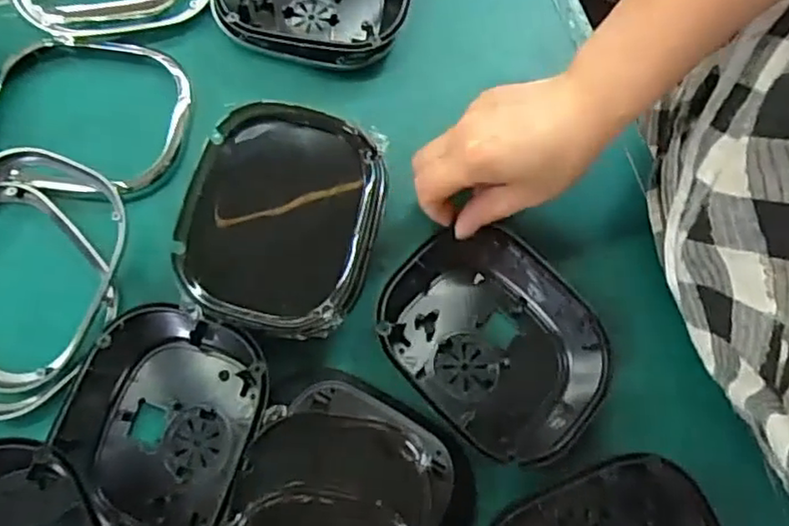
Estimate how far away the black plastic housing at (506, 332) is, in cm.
41.6
